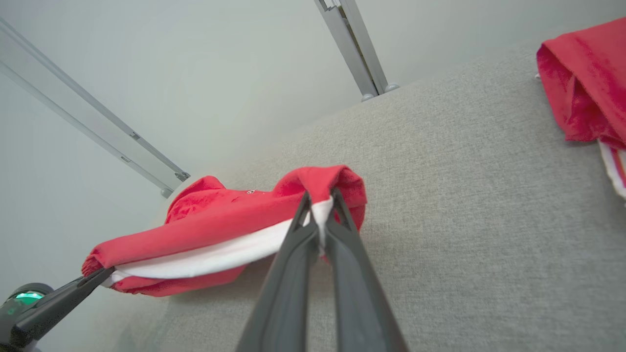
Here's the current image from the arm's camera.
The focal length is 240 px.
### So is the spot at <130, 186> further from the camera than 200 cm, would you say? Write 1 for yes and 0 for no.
0

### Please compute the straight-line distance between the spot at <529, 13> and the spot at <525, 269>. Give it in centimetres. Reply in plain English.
The direct distance between the spot at <529, 13> and the spot at <525, 269> works out to 58.5 cm.

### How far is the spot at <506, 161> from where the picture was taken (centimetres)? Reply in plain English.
In camera coordinates, the spot at <506, 161> has a depth of 18.3 cm.

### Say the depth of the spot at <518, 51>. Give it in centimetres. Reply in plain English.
Measured from the camera, the spot at <518, 51> is 27.1 cm away.

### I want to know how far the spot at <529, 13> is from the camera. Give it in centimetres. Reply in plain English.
The image puts the spot at <529, 13> at a depth of 46.1 cm.

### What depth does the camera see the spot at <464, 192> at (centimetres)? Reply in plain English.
In camera coordinates, the spot at <464, 192> has a depth of 18.5 cm.

